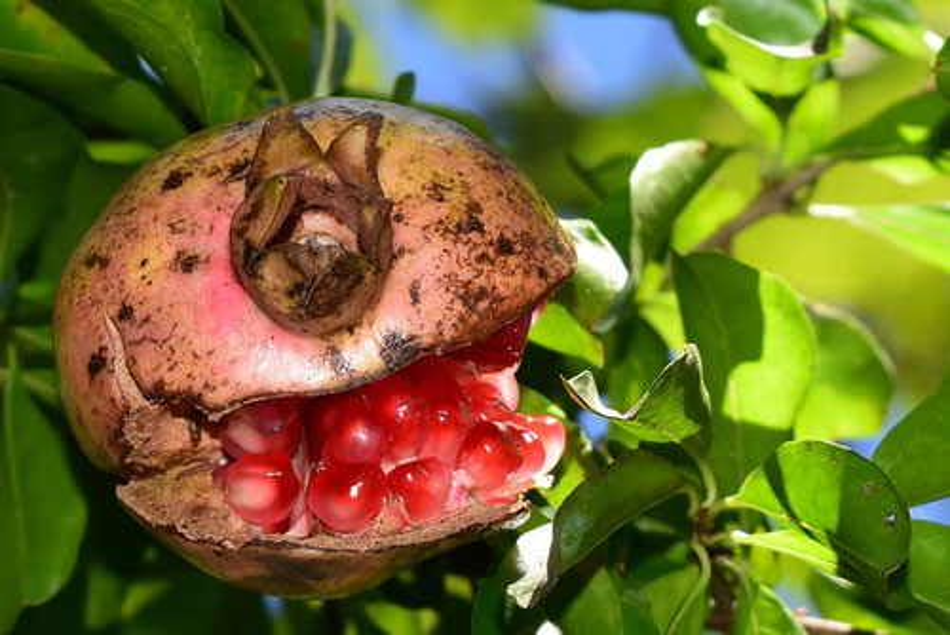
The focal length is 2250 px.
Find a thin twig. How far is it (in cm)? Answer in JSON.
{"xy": [766, 204], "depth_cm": 45.3}
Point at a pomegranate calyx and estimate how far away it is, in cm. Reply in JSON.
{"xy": [314, 225], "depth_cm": 33.1}
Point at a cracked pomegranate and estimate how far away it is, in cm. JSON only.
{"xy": [314, 343], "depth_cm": 32.5}
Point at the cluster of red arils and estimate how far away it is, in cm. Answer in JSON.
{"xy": [390, 445], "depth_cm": 34.6}
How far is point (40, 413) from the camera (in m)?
0.410
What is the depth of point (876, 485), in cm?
34.2
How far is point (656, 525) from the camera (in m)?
0.396
